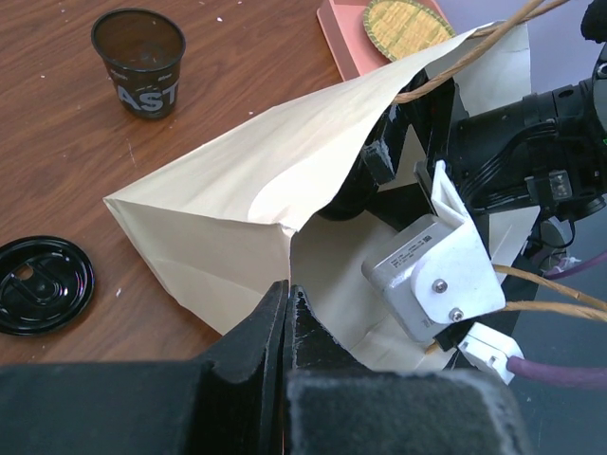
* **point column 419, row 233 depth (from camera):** 15.6 cm
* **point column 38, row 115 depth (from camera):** 41.1 cm
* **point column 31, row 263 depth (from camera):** 33.8 cm
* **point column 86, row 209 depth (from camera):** 38.3 cm
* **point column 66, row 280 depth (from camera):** 33.9 cm
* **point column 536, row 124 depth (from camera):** 17.2 cm
